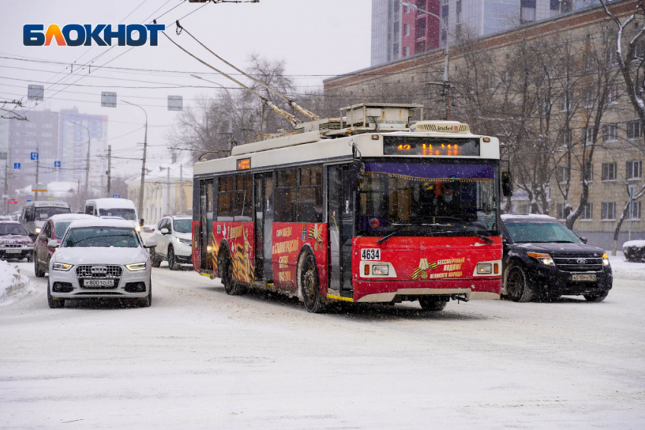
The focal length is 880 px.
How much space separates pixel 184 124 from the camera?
72250mm

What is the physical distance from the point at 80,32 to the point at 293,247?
16.7 meters

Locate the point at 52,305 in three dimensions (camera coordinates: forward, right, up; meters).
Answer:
(15.40, -4.71, -1.58)

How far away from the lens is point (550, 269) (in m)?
16.9

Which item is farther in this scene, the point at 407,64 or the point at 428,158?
the point at 407,64

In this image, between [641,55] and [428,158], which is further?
[641,55]

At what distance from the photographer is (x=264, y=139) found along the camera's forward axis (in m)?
18.5

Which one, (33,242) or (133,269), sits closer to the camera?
(133,269)

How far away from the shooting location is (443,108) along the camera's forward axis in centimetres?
3919

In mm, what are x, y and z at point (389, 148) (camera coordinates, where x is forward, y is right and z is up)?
(13336, 1016, 1010)

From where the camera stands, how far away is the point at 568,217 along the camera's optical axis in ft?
134

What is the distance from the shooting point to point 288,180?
15938mm

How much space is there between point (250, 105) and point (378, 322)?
49144mm

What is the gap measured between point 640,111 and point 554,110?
14516 mm

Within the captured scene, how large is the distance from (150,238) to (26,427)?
26.0m

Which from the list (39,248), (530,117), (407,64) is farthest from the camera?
(407,64)

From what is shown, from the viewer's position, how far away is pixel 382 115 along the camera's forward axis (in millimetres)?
14891

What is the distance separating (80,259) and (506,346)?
786cm

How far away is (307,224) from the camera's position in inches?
587

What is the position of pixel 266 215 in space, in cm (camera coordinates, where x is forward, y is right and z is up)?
(1689, -107, -1)

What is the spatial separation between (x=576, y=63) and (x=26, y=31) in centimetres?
2554

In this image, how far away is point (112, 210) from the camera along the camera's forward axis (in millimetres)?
41281

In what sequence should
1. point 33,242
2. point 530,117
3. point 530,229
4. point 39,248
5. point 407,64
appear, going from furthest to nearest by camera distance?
point 407,64 > point 530,117 > point 33,242 > point 39,248 > point 530,229
